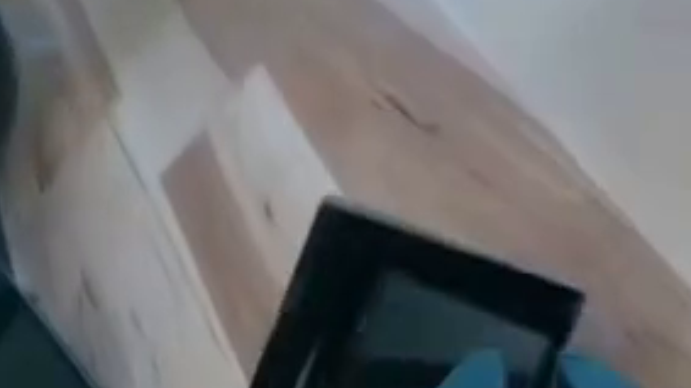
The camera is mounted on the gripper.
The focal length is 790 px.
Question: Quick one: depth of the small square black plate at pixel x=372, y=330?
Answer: approximately 15.0 centimeters

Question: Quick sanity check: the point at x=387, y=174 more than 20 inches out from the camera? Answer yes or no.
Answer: no

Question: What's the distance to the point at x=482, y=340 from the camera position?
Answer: approximately 13.7 centimeters

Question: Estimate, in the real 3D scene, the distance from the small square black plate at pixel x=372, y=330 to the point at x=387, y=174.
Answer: approximately 4.0 centimeters

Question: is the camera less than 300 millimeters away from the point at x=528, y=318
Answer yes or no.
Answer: yes

